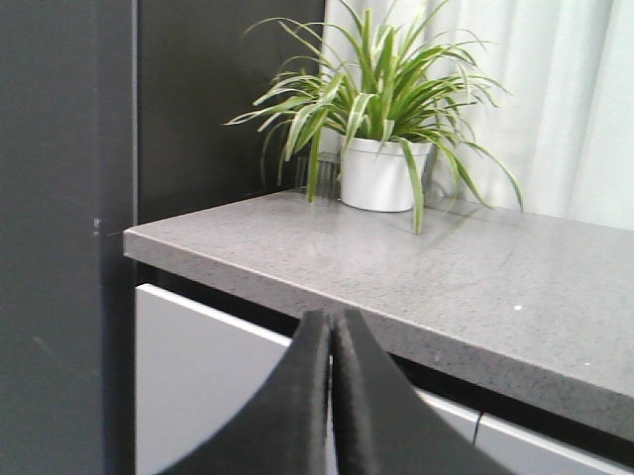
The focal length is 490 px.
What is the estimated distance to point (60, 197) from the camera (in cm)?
75.6

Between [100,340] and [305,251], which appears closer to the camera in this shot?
[305,251]

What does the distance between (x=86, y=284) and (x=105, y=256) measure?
0.060 meters

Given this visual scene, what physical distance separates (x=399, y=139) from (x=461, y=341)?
1.425 ft

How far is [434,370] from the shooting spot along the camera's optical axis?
1.564 feet

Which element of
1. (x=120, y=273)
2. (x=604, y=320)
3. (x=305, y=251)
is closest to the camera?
(x=604, y=320)

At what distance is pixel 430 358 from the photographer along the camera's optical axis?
1.516ft

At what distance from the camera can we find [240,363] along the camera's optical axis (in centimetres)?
58.9

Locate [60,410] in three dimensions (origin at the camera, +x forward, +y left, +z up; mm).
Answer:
(847, 416, -331)

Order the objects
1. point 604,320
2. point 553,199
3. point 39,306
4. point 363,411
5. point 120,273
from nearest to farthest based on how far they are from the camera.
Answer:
point 363,411 → point 604,320 → point 120,273 → point 39,306 → point 553,199

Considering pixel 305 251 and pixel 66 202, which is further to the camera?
pixel 66 202

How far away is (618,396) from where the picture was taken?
38.0cm

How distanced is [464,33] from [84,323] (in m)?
0.891

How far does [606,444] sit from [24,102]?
86.1cm

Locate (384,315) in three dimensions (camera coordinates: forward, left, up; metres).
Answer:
(0.481, -0.078, -0.096)

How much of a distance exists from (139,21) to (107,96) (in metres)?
0.120

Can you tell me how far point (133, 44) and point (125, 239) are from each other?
0.282 meters

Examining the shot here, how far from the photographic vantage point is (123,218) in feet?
2.458

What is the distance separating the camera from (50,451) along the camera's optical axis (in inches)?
35.20

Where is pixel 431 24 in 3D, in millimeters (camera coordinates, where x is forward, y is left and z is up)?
(1035, -266, 406)

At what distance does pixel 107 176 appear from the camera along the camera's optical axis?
0.714m

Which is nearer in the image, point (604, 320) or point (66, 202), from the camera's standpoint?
point (604, 320)

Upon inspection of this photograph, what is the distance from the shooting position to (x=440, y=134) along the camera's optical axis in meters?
0.840
